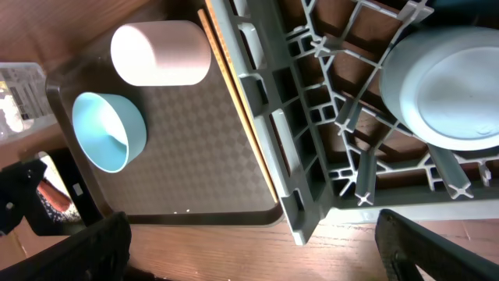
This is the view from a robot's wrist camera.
After giving the photo a quarter turn to the right, is the gripper below or above the white cup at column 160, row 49?
Answer: Below
Suppose the picture is rotated 360 degrees. Which side of the gripper would the white cup then be on, left or right?
Answer: Left
Which way, left or right, is the correct direction to pan the camera to centre the small light-blue bowl at column 107, row 120?
Answer: Left
